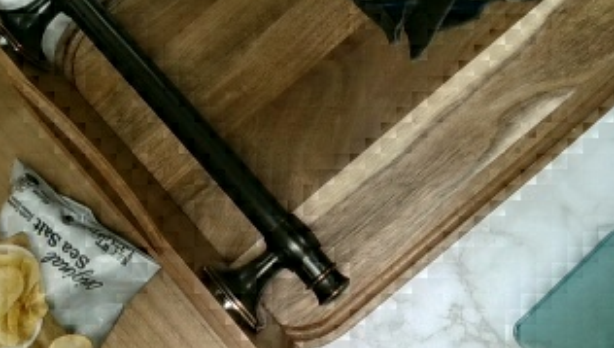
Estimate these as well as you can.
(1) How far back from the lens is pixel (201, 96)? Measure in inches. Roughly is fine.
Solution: 18 in
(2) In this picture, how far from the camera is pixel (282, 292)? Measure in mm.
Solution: 438 mm
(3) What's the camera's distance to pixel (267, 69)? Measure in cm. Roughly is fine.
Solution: 45 cm
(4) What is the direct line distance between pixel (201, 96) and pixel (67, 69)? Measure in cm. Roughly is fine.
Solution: 11 cm
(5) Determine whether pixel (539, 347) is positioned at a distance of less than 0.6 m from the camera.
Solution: yes
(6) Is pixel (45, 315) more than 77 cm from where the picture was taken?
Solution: no
